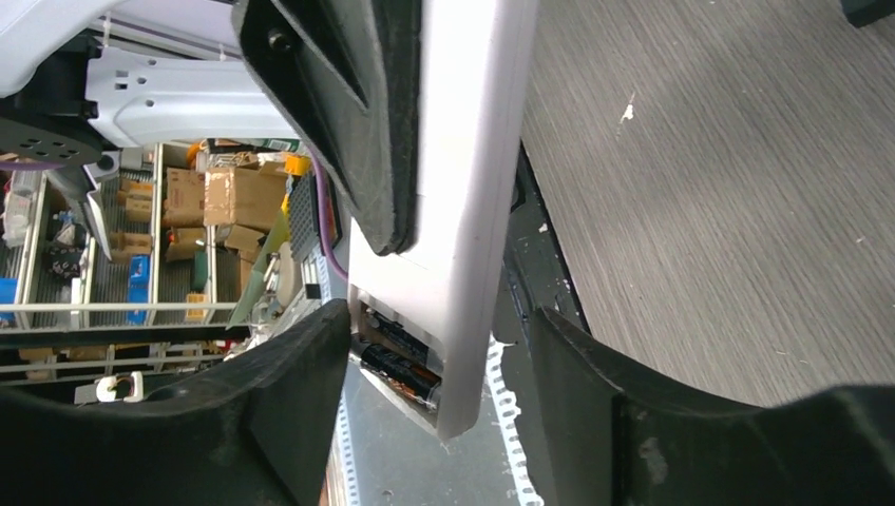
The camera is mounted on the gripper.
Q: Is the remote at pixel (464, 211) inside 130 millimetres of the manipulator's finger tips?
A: Yes.
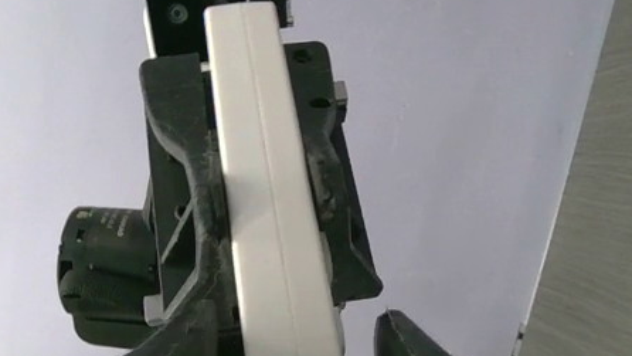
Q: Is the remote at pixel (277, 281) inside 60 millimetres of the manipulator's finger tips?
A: Yes.
